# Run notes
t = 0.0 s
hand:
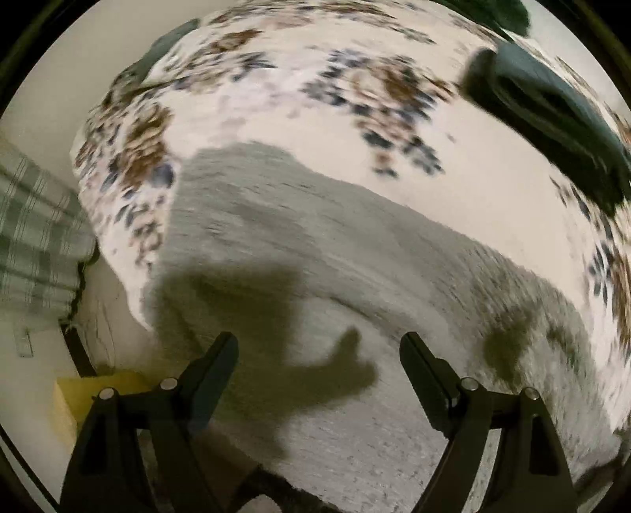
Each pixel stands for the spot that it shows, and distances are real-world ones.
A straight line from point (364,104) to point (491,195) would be seven inches long.
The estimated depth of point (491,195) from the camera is eight inches.
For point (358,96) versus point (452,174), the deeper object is point (358,96).
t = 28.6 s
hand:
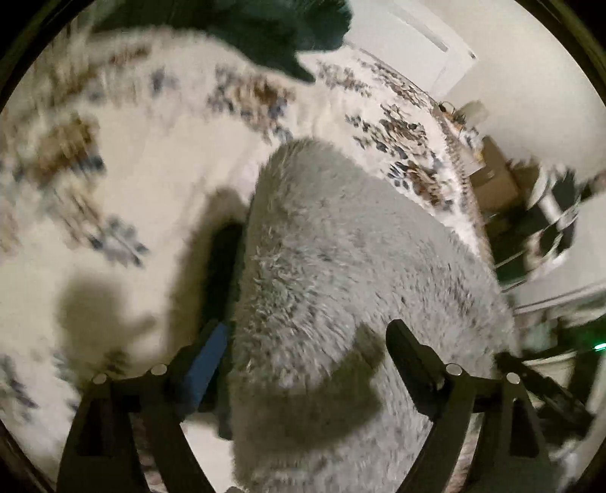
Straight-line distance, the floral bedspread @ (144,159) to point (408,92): forty-three inches.
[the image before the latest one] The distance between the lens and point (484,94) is eight inches.
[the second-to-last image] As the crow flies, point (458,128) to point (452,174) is three inches.
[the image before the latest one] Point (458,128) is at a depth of nine inches.
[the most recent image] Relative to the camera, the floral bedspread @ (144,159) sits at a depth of nine inches.
